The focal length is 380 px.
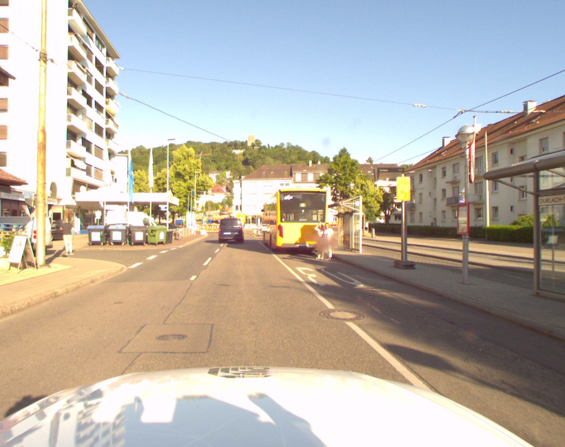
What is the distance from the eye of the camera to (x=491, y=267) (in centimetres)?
1438

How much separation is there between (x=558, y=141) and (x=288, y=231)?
98.2ft

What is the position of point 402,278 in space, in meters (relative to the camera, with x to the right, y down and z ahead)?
(3.09, 1.44, 10.63)

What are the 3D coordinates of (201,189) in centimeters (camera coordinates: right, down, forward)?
(-1351, -551, 6046)

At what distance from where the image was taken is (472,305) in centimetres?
758

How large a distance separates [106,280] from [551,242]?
10629 mm

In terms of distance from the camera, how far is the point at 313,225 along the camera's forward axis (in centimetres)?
1873

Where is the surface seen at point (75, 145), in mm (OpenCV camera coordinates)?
(-21127, -7773, 35900)

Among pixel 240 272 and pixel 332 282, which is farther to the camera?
pixel 240 272

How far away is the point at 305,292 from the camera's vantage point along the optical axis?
8.65 metres

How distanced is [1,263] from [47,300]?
5252 mm

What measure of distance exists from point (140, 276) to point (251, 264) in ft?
15.4

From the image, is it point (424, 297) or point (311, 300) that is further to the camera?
point (424, 297)

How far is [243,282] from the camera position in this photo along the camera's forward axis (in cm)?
1039

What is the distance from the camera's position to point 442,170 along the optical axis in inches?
2149

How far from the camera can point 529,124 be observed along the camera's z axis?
40955 mm

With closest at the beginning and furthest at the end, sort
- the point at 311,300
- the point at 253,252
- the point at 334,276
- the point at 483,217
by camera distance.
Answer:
the point at 311,300 → the point at 334,276 → the point at 253,252 → the point at 483,217

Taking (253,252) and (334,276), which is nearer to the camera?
(334,276)

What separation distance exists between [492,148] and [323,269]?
3905cm

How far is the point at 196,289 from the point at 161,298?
1187mm

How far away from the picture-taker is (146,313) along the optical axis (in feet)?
20.8

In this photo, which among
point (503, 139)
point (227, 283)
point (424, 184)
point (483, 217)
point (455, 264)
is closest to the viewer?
point (227, 283)

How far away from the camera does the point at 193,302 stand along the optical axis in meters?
7.43
